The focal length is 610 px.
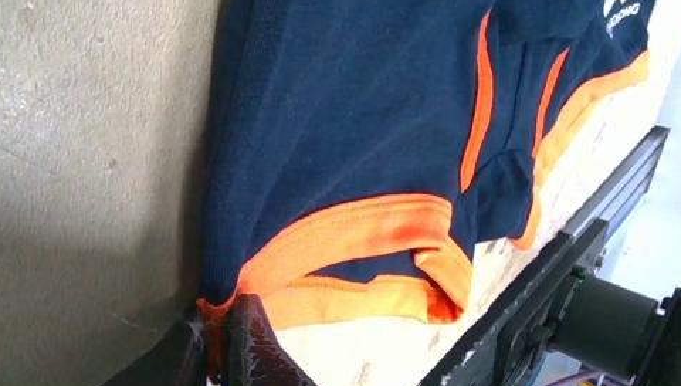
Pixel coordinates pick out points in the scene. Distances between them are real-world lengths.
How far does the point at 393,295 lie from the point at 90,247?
137mm

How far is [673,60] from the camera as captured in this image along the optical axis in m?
0.605

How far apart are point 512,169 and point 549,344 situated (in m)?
0.244

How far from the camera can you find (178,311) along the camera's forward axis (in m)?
0.143

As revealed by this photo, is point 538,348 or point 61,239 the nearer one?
point 61,239

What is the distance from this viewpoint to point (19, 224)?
0.099 m

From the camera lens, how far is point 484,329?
386 mm

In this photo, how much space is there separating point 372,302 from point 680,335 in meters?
0.295

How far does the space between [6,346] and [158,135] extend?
0.162ft

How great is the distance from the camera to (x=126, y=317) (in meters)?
0.129

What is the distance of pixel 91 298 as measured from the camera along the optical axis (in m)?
0.119

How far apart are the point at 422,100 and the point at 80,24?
0.116 m

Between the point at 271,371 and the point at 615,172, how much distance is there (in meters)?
0.547

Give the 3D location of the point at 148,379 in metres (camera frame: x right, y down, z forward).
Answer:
(-0.029, 0.028, 0.089)

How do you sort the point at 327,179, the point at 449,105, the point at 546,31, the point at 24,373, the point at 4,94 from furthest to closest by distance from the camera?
the point at 546,31
the point at 449,105
the point at 327,179
the point at 24,373
the point at 4,94

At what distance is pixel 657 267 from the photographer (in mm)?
734

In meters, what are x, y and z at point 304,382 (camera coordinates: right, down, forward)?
(-0.006, 0.029, 0.092)

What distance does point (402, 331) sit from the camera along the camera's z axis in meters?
0.270

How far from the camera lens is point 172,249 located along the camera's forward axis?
0.438 feet

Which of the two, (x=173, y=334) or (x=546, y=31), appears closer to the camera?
(x=173, y=334)

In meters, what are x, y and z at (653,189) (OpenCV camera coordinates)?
(0.336, -0.003, 0.708)

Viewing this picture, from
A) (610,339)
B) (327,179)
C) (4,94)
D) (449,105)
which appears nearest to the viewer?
(4,94)
